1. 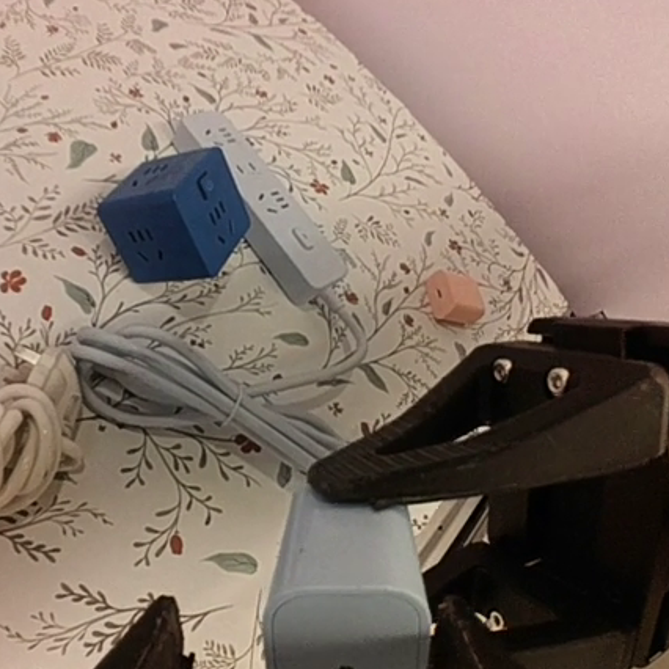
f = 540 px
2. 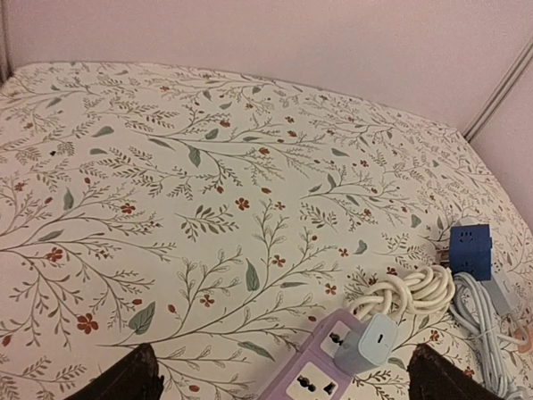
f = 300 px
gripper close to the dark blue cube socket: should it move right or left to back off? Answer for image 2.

left

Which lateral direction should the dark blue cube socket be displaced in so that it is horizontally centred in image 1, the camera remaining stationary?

right

